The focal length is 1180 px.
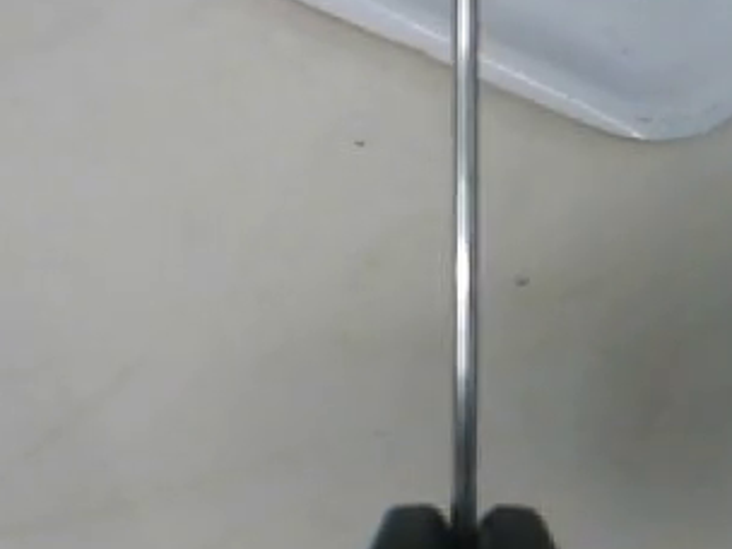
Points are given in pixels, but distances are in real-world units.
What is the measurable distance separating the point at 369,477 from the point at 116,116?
74 mm

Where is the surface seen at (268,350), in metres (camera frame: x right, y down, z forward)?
(-0.016, 0.013, 0.199)

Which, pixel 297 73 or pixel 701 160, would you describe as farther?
pixel 701 160

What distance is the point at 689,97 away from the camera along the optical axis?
22.3 centimetres

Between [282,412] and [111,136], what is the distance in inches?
2.08

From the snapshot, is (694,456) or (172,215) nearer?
(172,215)

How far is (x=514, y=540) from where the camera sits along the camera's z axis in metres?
0.106

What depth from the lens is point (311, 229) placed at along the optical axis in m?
0.202

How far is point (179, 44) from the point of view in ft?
0.636

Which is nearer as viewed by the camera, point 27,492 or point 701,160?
point 27,492

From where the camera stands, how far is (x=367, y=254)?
0.205 meters

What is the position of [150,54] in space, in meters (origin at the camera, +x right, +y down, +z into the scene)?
(-0.034, -0.035, 0.192)

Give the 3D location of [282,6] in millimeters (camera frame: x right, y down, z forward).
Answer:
(-14, -45, 199)

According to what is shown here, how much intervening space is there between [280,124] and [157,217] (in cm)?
2.6

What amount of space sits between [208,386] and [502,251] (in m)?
0.058

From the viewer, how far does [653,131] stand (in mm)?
220

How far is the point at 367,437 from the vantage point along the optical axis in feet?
0.674

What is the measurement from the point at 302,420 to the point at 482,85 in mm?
67

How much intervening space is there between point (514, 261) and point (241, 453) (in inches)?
2.35

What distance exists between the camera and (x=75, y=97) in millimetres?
188

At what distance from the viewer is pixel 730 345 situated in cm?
23.1
